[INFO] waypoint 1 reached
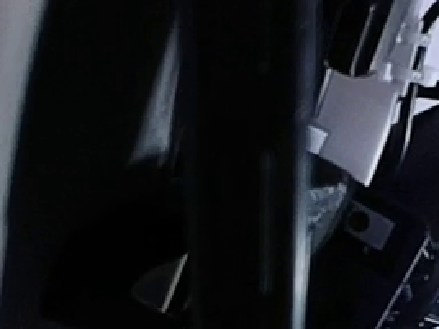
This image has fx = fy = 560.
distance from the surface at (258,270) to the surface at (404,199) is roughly 7.2 inches
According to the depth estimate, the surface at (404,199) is 8.3 inches from the camera.
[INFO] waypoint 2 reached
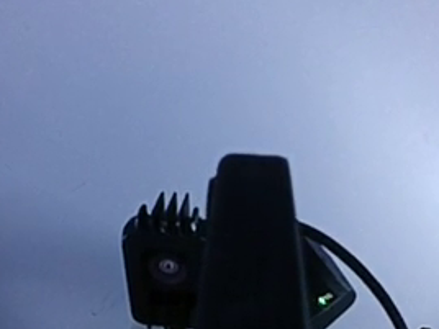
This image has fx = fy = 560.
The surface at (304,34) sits 26.2 inches from the camera.
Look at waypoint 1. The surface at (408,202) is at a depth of 8.2 inches.
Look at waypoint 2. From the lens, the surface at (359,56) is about 26.7 inches away.
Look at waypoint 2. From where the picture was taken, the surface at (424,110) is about 27.5 inches away.
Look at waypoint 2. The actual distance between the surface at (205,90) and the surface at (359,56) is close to 7.8 inches.
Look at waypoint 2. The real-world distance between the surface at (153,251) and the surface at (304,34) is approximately 20.1 inches.
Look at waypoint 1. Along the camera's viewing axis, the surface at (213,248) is 1.6 inches out.
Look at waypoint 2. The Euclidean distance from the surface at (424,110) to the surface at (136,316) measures 22.9 inches.
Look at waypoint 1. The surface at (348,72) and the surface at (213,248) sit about 4.4 inches from each other.
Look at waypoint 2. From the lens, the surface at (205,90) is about 26.0 inches away.
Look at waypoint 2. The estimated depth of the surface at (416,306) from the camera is 29.3 inches.
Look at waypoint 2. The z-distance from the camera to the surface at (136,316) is 8.8 inches.
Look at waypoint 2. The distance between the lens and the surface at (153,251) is 8.3 inches.
